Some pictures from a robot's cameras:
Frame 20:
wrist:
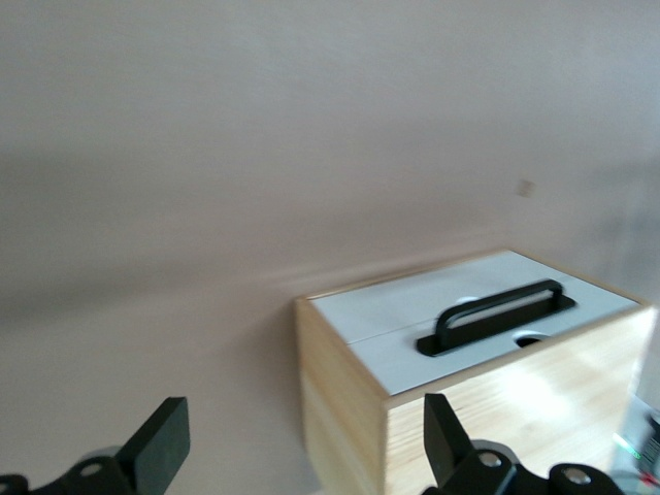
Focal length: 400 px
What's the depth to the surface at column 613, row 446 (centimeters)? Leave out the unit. 48.6
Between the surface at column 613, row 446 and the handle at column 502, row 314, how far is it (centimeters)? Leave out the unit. 25.3
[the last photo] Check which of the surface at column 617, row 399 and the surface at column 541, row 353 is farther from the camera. surface at column 617, row 399
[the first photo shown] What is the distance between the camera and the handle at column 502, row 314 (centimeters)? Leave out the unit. 41.0
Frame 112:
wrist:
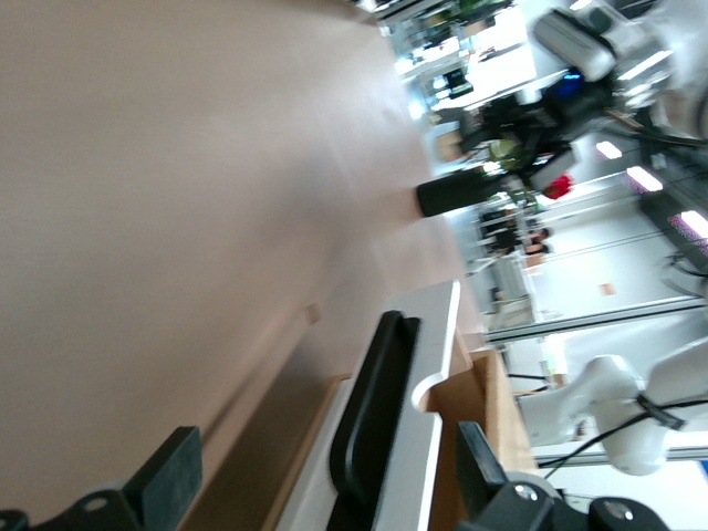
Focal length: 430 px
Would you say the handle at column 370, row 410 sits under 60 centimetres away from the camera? Yes
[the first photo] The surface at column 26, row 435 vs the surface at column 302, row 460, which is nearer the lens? surface at column 26, row 435
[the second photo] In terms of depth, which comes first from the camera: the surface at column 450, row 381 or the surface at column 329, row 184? surface at column 450, row 381
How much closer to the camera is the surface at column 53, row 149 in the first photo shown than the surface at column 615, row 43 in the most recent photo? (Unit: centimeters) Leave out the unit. 13.0
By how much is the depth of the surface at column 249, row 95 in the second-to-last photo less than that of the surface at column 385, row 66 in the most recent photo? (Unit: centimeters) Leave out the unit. 87.7
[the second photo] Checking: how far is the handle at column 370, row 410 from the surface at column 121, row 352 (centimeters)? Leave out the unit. 17.8
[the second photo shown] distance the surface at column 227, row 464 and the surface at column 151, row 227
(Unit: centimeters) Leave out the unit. 20.7
